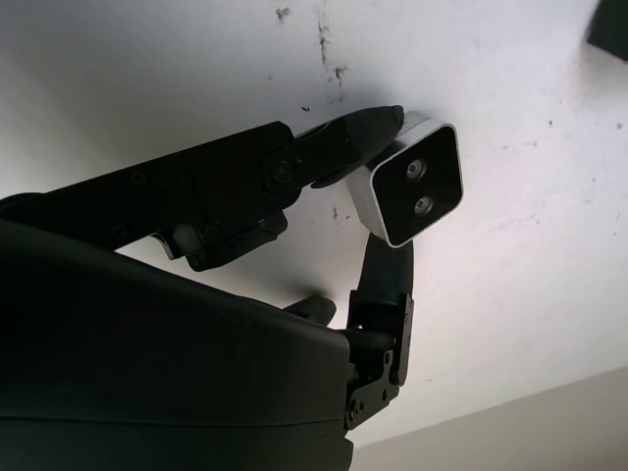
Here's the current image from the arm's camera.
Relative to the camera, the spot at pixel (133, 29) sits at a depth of 4.6 in.
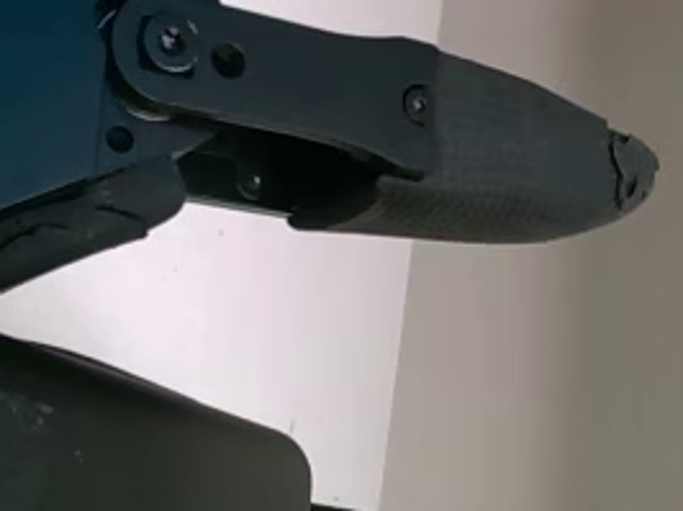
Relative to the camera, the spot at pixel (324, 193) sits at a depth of 4.0 in.
